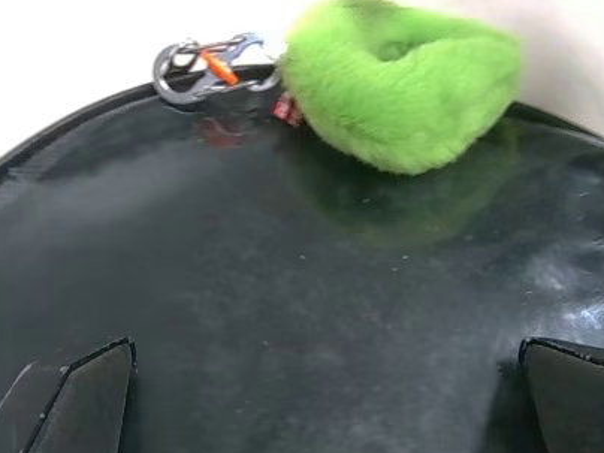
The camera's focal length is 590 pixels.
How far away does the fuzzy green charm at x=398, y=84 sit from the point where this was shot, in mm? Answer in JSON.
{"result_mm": 118}
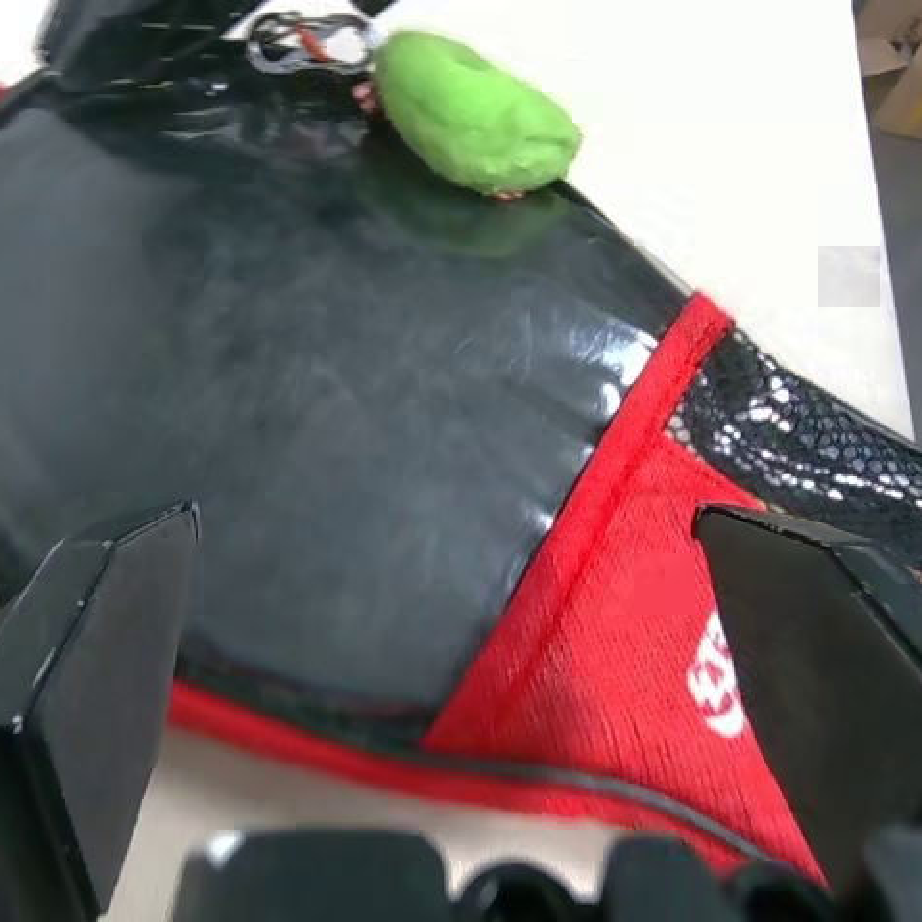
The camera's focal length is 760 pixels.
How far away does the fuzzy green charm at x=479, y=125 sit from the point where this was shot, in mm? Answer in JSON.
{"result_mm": 193}
